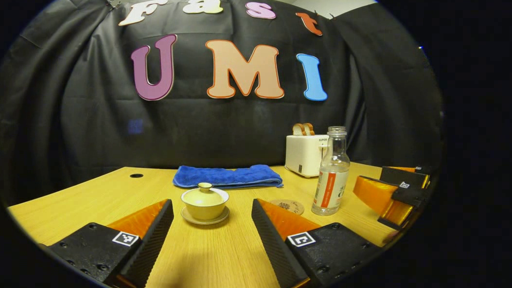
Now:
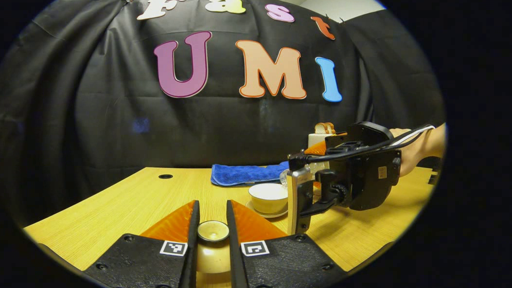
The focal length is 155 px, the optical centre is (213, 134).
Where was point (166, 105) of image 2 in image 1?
[141, 108]
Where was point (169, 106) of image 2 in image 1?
[144, 109]
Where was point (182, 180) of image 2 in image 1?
[151, 179]
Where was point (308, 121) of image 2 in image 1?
[287, 121]
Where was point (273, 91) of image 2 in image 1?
[245, 90]
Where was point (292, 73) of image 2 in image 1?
[268, 72]
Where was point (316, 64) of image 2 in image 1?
[297, 61]
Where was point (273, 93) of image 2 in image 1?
[245, 93]
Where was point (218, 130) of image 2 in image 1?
[188, 132]
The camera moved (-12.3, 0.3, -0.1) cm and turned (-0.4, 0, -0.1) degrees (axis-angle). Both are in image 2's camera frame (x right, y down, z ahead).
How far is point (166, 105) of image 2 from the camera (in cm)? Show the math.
Same point in image 1: (141, 108)
Lens distortion: too large to triangulate
Estimated depth: about 64.5 cm
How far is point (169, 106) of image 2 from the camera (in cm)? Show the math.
Same point in image 1: (144, 109)
Lens distortion: too large to triangulate
Estimated depth: about 64.5 cm
